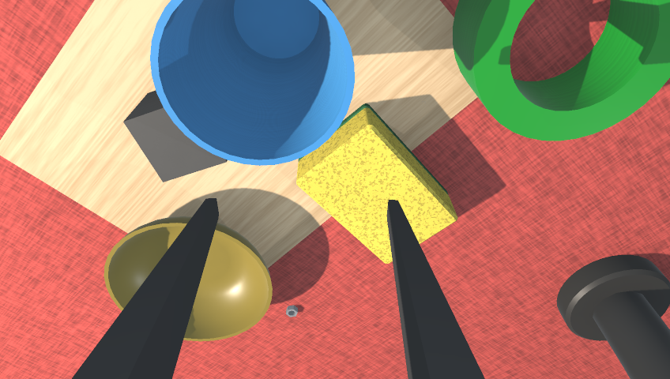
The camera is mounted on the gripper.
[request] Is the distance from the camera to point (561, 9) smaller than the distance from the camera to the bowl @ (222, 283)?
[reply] yes
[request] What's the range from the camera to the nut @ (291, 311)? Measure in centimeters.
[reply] Maybe 41.9 centimeters.
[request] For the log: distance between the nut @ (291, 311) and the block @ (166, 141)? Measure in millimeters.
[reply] Looks like 213 millimeters.
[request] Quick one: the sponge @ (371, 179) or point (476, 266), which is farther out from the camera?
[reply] Point (476, 266) is the farther one.
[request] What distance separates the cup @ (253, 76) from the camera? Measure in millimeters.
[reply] About 260 millimeters from the camera.
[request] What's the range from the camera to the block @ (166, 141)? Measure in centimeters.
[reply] 27.1 centimeters, roughly.
